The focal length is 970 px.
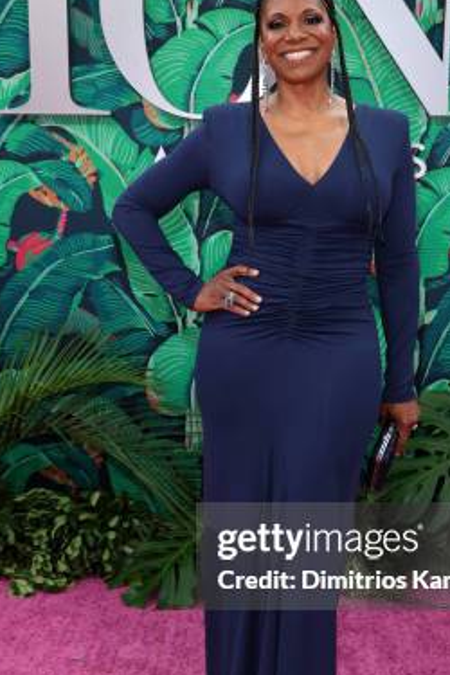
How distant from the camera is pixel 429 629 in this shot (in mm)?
3047

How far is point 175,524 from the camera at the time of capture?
3363 mm

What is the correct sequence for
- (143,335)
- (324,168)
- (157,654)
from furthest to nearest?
(143,335) > (157,654) > (324,168)

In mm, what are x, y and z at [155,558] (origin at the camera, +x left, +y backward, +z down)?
(237, -3324, 759)

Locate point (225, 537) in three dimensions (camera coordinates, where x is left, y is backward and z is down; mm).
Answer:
(-2, -2054, 424)

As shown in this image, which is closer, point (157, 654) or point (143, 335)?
point (157, 654)

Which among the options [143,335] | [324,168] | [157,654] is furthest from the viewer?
[143,335]

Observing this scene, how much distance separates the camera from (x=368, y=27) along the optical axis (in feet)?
10.5

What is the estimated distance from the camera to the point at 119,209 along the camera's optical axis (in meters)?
2.17

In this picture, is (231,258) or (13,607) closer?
(231,258)

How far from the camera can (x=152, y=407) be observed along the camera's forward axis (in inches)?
141

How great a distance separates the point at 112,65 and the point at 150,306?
83 cm

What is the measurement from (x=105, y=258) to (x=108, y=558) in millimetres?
1048

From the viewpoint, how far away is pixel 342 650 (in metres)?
2.93

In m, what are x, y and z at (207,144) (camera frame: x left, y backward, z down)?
(0.03, -2.01, -0.39)

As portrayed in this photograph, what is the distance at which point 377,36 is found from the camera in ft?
10.5

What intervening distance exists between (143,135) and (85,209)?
33 cm

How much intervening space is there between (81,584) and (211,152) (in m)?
1.88

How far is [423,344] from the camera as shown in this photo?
347 cm

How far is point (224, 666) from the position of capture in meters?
2.14

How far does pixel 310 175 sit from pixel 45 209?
175 cm

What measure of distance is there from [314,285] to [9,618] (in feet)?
5.89

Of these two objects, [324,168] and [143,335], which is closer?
[324,168]
